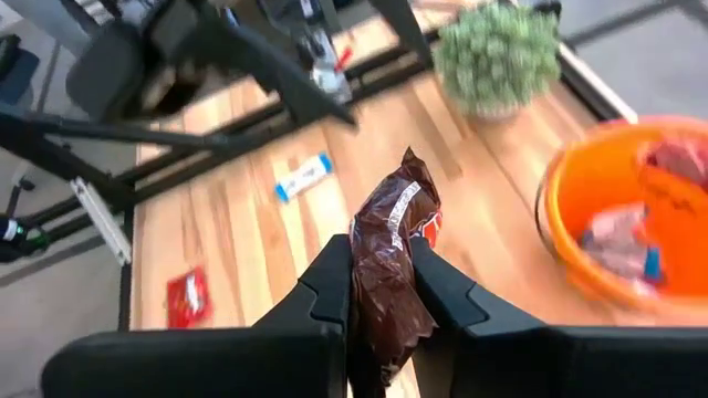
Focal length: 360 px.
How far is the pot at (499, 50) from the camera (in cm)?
42.5
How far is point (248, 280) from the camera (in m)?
0.519
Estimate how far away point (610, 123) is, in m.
0.458
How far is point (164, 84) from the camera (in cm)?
17.1
